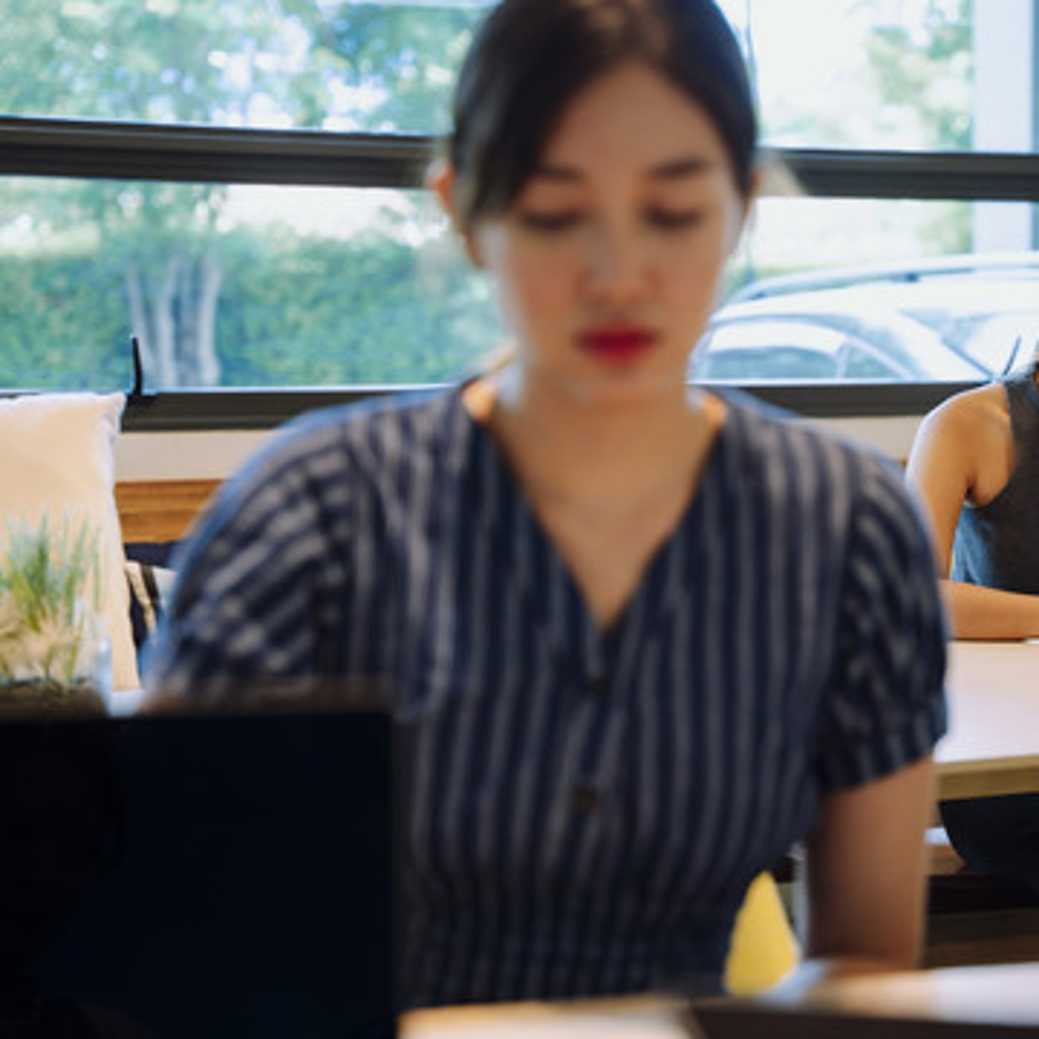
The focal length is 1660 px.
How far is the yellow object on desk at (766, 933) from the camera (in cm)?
144.5
